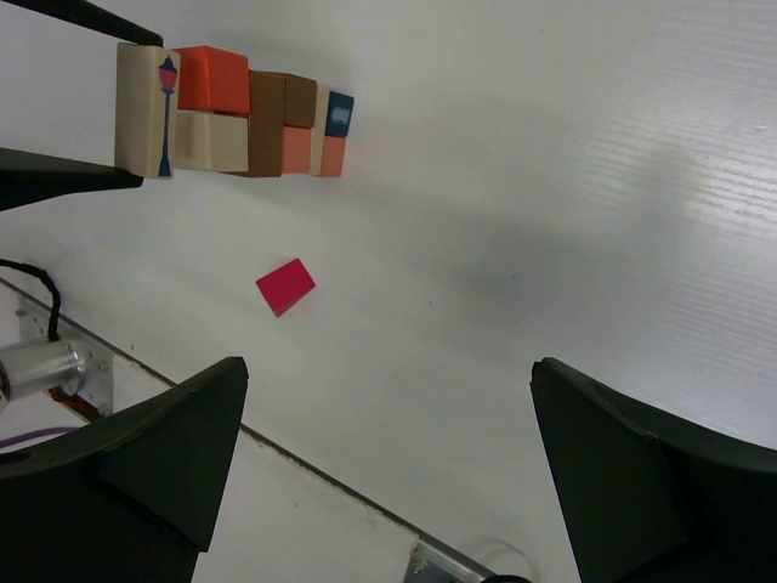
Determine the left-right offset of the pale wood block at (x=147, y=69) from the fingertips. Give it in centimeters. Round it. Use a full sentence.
The side-to-side move that centers the gripper on the pale wood block at (x=147, y=69) is 11cm to the left.
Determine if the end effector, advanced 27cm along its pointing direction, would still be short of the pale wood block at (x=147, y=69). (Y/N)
N
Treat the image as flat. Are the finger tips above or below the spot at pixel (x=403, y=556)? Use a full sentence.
The finger tips appear above the spot at pixel (x=403, y=556) in the image.
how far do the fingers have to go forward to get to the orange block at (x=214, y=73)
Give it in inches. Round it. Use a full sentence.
Counting only the direction the gripper points, the orange block at (x=214, y=73) is ahead of the jaw tips by 6in.
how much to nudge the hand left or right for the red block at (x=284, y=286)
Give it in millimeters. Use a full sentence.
The TCP must translate sideways to align with the red block at (x=284, y=286), by 90mm to the left.
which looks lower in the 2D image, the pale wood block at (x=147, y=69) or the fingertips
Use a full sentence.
The fingertips are lower in the 2D image.
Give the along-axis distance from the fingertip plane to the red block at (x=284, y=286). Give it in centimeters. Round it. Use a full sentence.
To be level with the red block at (x=284, y=286), the gripper must still advance 19cm.
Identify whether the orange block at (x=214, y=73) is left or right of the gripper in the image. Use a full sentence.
With the gripper as reference, the orange block at (x=214, y=73) sits to the left.
